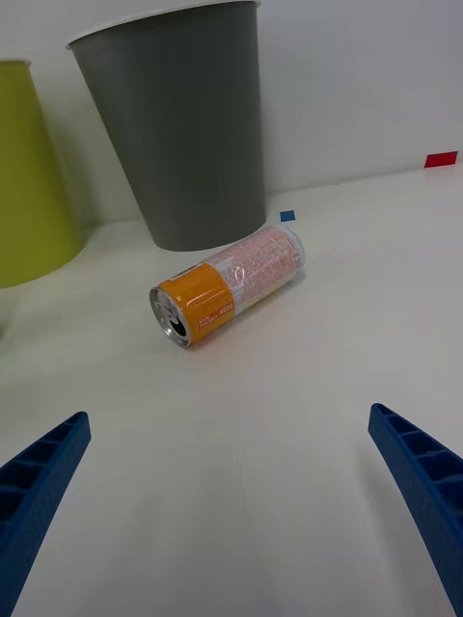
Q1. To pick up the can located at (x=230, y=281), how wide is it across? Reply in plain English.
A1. The can located at (x=230, y=281) measures 5.1cm across.

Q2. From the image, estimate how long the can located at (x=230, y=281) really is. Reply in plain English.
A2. Measured along its longest side, the can located at (x=230, y=281) is about 13.8cm.

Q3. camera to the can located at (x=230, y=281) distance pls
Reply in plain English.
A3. From where the picture was taken, the can located at (x=230, y=281) is about 28.9cm away.

